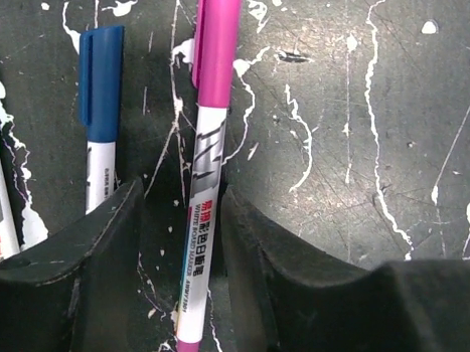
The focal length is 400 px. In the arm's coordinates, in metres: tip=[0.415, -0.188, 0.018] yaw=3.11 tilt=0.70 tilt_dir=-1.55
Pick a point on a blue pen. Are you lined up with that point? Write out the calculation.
Blue pen: pixel (100, 114)
Going straight down, the gripper lands at: (180, 188)
Gap right in the image ≈ -0.028 m
Gap up in the image ≈ 0.029 m
Image right, in the arm's axes = (cos(yaw), sin(yaw)) = (cos(3.11), sin(3.11)) = (-1.000, 0.032)
Image up, in the arm's axes = (-sin(yaw), cos(yaw)) = (-0.032, -1.000)
Move = gap right · image right + gap up · image up = -0.028 · (-1.000, 0.032) + 0.029 · (-0.032, -1.000) = (0.027, -0.030) m
Goal = tip + move = (0.415, -0.188) + (0.027, -0.030) = (0.442, -0.218) m
Length of the move = √(0.027² + (-0.030)²) = 0.040 m
Lined up (within 0.02 m)? 0.040 ≥ 0.02, so no
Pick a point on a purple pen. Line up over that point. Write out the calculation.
Purple pen: pixel (207, 129)
Going straight down, the gripper lands at: (180, 188)
Gap right in the image ≈ 0.010 m
Gap up in the image ≈ 0.024 m
Image right, in the arm's axes = (cos(yaw), sin(yaw)) = (cos(3.11), sin(3.11)) = (-1.000, 0.032)
Image up, in the arm's axes = (-sin(yaw), cos(yaw)) = (-0.032, -1.000)
Move = gap right · image right + gap up · image up = 0.010 · (-1.000, 0.032) + 0.024 · (-0.032, -1.000) = (-0.011, -0.024) m
Goal = tip + move = (0.415, -0.188) + (-0.011, -0.024) = (0.404, -0.212) m
Length of the move = √((-0.011)² + (-0.024)²) = 0.026 m
Lined up before the move (within 0.02 m)? 0.026 ≥ 0.02, so no
